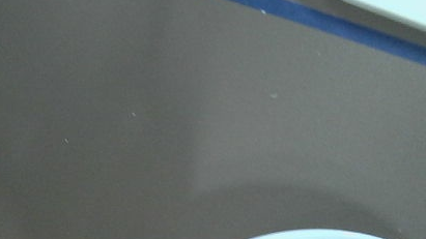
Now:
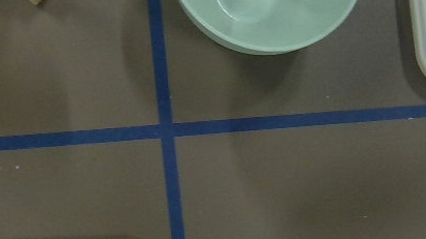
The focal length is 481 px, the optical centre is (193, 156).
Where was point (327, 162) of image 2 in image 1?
[111, 19]
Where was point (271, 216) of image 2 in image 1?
out of view
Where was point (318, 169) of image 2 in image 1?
[96, 23]
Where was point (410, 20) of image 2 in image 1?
out of view
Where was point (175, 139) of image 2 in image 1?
out of view
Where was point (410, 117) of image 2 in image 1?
[261, 7]
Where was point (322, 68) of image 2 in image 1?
out of view
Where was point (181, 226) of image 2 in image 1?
out of view
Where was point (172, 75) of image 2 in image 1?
out of view
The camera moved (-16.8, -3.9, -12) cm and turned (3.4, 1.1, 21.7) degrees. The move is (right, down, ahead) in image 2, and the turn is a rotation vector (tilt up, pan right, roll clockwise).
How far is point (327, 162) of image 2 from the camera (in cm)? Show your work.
Match in image 1: (111, 19)
Lens distortion: small
With the camera's turn undone = (111, 19) rotated by (-3.4, -1.1, -21.7) degrees = (64, 89)
Shift in x = 64 - 327 = -263 px
Pixels from centre = 64 - 193 = -129 px
Depth = (focal length * move right - pixels from centre * move ahead) / shift = (481 * (-16.8) - (-129) * (-12)) / (-263) = (-8080.8 - 1548) / (-263) = -9628.8 / (-263) = 36.6 cm
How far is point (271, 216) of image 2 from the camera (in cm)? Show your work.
Match in image 1: out of view, so can't triangulate
Estimated depth ≈ 35.9 cm
